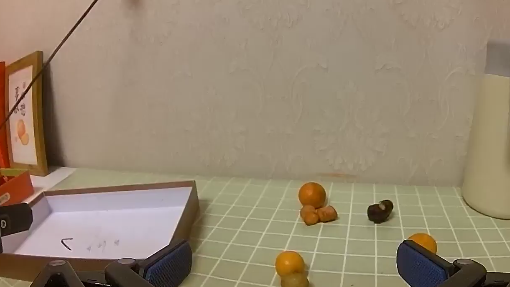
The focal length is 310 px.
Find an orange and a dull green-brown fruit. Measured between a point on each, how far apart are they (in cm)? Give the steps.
Orange: pixel (289, 262), depth ≈ 32.4 cm
Dull green-brown fruit: pixel (296, 284), depth ≈ 29.9 cm
Difference in the image plane ≈ 1.8 cm
Depth difference = 32.4 - 29.9 = 2.5 cm
Total distance = √(difference in the image plane² + depth difference²) = √(1.8² + 2.5²) = 3.1 cm
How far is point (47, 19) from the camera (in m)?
0.59
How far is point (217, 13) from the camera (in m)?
0.53
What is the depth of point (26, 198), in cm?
53.1
